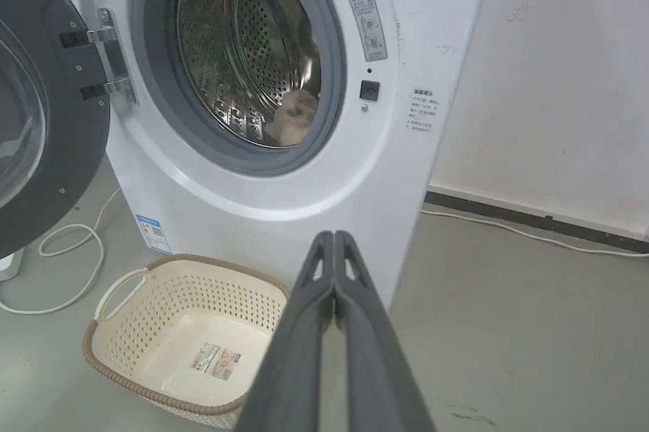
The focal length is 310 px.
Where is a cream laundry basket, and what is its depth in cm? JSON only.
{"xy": [176, 346], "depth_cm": 60.1}
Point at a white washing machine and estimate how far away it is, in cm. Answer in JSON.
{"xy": [260, 182], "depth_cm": 52.5}
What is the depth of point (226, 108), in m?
0.755
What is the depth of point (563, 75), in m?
0.696
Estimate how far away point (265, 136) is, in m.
0.762
